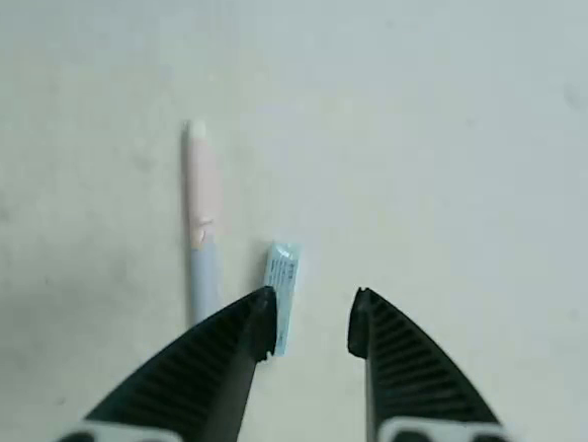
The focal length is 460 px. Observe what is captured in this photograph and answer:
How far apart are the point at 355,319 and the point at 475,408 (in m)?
0.04

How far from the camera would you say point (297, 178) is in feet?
0.93

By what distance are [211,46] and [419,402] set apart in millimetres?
270

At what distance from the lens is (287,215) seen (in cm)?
27.4

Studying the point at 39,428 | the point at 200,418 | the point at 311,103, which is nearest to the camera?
the point at 200,418

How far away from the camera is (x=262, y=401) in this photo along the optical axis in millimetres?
241

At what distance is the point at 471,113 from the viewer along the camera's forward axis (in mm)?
331

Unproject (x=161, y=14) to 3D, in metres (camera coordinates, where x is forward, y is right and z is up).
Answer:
(0.298, -0.085, 0.133)

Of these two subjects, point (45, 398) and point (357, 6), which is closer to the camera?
point (45, 398)

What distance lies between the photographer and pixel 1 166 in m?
0.24

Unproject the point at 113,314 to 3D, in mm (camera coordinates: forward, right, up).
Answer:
(236, -93, -48)

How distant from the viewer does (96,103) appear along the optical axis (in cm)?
26.8

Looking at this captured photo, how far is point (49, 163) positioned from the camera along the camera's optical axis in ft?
0.82

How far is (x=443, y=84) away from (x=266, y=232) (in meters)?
0.18

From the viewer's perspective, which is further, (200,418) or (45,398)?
(45,398)

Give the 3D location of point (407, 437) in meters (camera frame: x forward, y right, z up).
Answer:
(0.077, 0.019, -0.037)

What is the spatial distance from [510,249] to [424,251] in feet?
0.21

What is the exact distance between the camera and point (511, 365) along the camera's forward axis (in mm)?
277

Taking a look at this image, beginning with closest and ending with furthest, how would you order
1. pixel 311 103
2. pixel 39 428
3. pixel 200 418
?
pixel 200 418, pixel 39 428, pixel 311 103

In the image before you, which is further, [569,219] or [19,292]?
[569,219]

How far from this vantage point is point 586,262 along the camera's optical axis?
31.1 centimetres

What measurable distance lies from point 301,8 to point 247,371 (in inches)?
11.29

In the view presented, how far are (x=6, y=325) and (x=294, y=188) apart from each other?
0.17 meters
